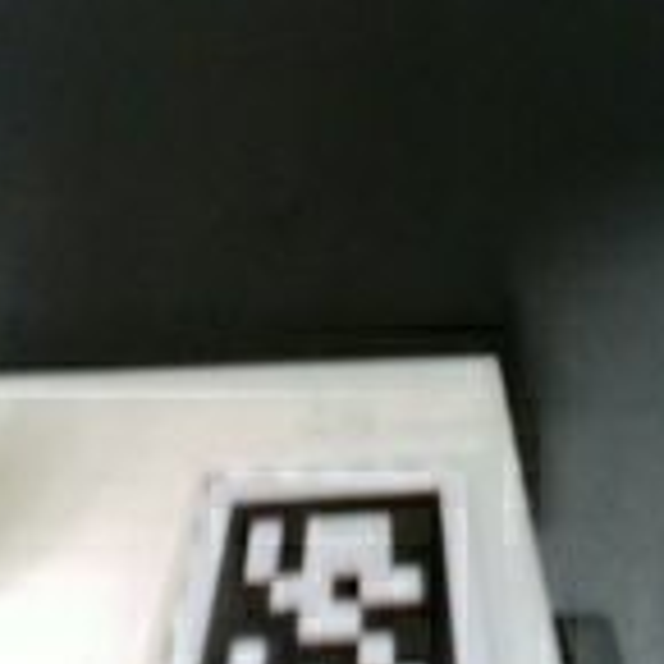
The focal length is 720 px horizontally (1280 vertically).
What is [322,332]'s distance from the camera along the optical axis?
92mm

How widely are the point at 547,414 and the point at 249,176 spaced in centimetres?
4.2

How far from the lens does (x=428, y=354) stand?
0.091m

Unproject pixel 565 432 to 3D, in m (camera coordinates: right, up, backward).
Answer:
(0.031, -0.007, -0.093)

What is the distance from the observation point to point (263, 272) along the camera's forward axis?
0.090 meters

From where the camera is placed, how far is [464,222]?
0.087 m

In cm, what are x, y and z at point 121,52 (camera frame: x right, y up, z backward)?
(-2.4, 1.8, -8.5)

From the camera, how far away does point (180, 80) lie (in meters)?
0.085

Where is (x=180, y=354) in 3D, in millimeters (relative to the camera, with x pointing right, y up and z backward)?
(-19, -2, -93)

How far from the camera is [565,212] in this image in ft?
0.282

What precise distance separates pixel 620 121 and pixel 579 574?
36 mm

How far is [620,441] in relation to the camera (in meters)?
0.092

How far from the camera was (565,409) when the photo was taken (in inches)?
3.62

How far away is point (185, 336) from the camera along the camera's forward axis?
0.093 metres

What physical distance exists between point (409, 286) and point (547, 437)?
0.022 metres

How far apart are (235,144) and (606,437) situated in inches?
2.04

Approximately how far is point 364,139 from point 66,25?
0.034 m
